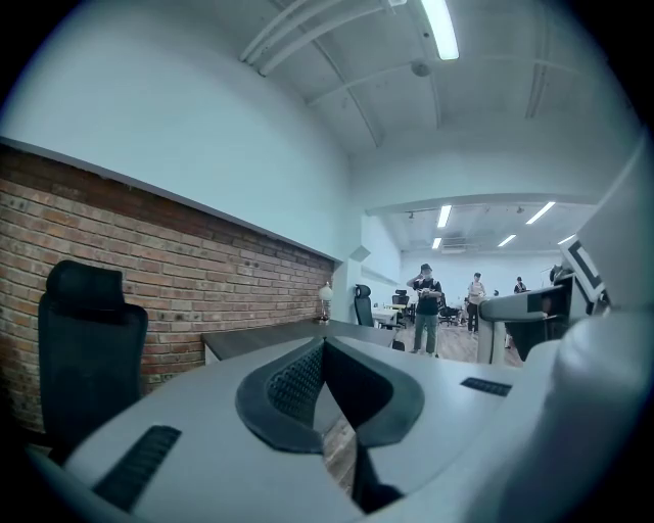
Is the distance from the camera to the surface at (325, 128) greater than the distance to the surface at (438, 245)?
A) Yes
B) No
B

Compute the depth of the surface at (195, 276) in camera coordinates.
A) 3 ft
B) 2 ft
B

Give me the range from the camera to the surface at (404, 269).
A) 27 ft
B) 18 ft
B

Estimate the true distance between the surface at (464, 305) and the surface at (404, 269).
A) 8 ft
B) 4 ft
A

Is the surface at (289, 248) nearer the camera than the surface at (464, 305), or is it the reverse?
A) the surface at (464, 305)
B) the surface at (289, 248)
B

i need the depth for the surface at (305, 229)
A) 4 ft
B) 3 ft
A

